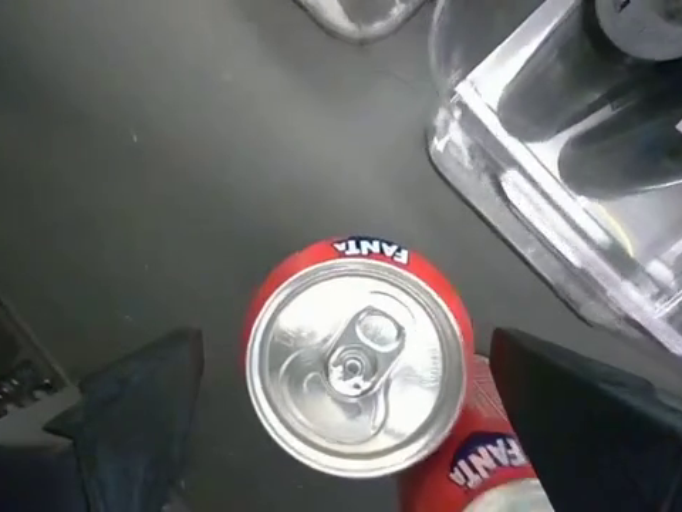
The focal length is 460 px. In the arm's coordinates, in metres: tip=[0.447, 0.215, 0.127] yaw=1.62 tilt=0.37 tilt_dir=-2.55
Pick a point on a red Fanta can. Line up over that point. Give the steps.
Red Fanta can: at (355, 373)
Where the gripper would land: (351, 331)
Offset right in the image ≈ 0.002 m
Offset up in the image ≈ -0.010 m
Image right, in the arm's axes = (cos(yaw), sin(yaw)) = (cos(1.62), sin(1.62)) = (-0.049, 0.999)
Image up, in the arm's axes = (-sin(yaw), cos(yaw)) = (-0.999, -0.049)
Move = offset right · image right + offset up · image up = 0.002 · (-0.049, 0.999) + (-0.010) · (-0.999, -0.049) = (0.010, 0.002) m
Goal = tip + move = (0.447, 0.215) + (0.010, 0.002) = (0.457, 0.217) m
Length of the move = √(0.010² + 0.002²) = 0.010 m
Lined up already (within 0.02 m)? 0.010 < 0.02, so yes
